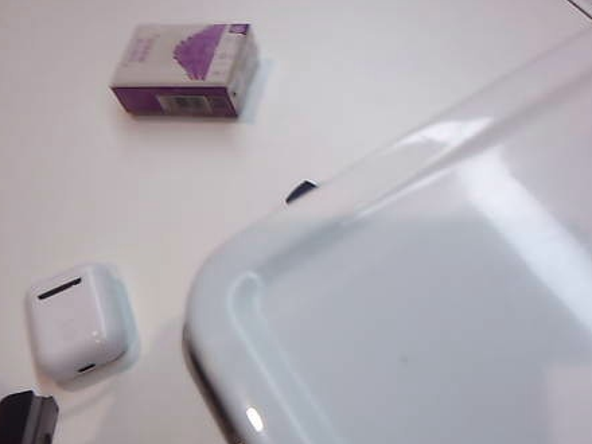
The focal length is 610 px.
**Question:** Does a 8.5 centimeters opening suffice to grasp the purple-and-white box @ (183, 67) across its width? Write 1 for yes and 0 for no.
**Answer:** 1

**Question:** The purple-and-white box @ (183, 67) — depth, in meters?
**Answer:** approximately 0.353 meters

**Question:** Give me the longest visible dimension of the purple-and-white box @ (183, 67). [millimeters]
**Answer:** approximately 82 millimeters

